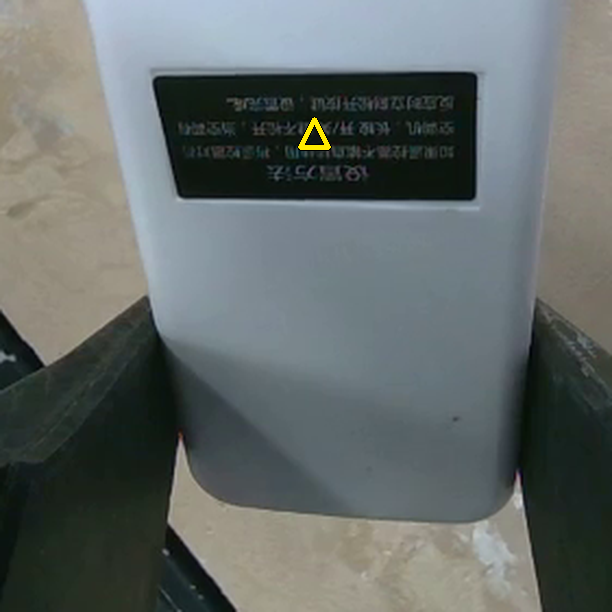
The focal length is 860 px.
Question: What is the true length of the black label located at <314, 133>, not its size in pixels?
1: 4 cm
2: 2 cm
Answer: 1

